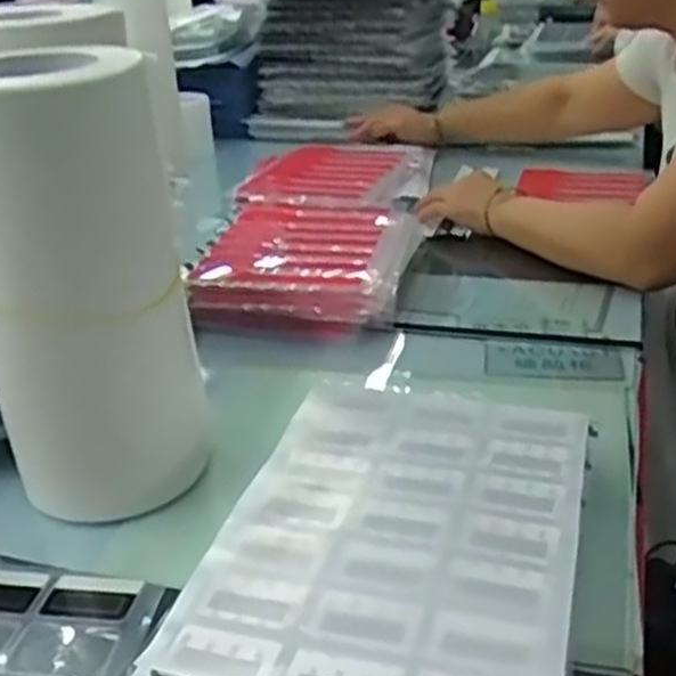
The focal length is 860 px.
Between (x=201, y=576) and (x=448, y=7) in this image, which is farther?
(x=448, y=7)

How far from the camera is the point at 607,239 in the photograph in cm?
103.5

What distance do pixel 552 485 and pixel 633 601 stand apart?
0.081 meters

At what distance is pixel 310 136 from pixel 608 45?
30.04 inches

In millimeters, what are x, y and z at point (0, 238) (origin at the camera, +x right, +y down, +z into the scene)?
(-190, -55, 494)

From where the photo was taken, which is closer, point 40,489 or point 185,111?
point 40,489

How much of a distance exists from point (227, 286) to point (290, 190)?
1.206ft

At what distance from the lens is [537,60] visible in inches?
75.34

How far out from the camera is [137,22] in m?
1.215

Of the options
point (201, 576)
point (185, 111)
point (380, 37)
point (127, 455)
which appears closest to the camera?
point (201, 576)

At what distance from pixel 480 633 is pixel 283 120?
4.002 feet

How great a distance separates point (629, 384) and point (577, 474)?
7.71 inches

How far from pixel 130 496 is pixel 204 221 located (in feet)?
3.102

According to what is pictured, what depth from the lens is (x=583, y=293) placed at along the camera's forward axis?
86.4cm

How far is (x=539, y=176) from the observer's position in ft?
4.142

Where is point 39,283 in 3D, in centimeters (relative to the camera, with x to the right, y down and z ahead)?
(-17.2, -3.1, 50.2)

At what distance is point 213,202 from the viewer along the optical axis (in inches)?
56.31

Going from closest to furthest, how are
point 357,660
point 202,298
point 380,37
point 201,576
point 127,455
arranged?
point 357,660 < point 201,576 < point 127,455 < point 202,298 < point 380,37

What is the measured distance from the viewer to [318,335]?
79.5cm

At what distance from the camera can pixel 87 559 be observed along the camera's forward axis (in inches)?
22.34

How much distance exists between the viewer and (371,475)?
0.534 metres

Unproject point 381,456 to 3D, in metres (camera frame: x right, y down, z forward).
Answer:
(0.028, 0.077, 0.554)

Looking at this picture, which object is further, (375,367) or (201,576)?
(375,367)
